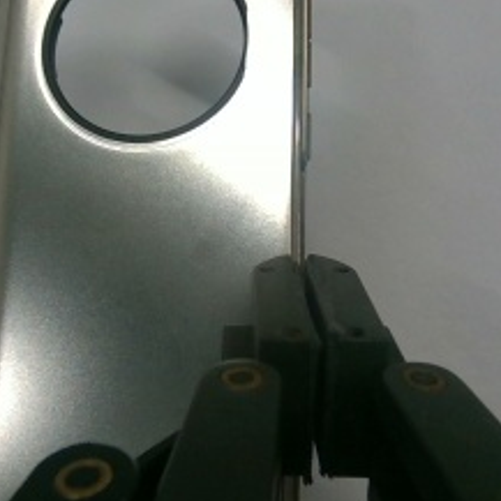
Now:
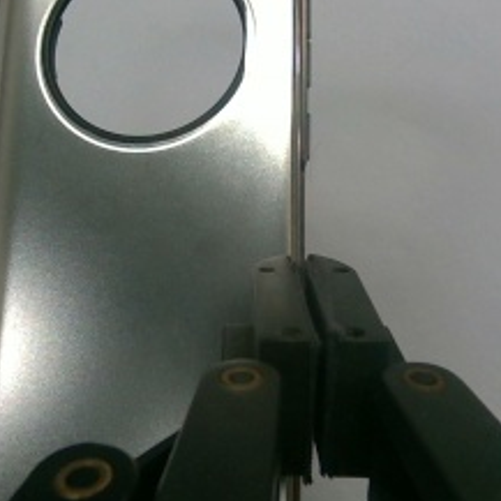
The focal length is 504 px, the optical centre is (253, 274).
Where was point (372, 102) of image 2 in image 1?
out of view
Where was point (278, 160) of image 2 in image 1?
moved
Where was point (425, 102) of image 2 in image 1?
out of view
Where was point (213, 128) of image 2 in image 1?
moved
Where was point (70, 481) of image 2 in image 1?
on the gripper
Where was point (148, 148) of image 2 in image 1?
moved
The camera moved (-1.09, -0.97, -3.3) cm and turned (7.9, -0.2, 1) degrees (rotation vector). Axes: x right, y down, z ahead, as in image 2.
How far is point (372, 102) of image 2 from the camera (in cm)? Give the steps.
Match in image 1: out of view, so can't triangulate
Depth ≈ 22.6 cm
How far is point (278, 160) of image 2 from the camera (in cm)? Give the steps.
Match in image 1: it moved, so can't triangulate
Depth ≈ 10.6 cm
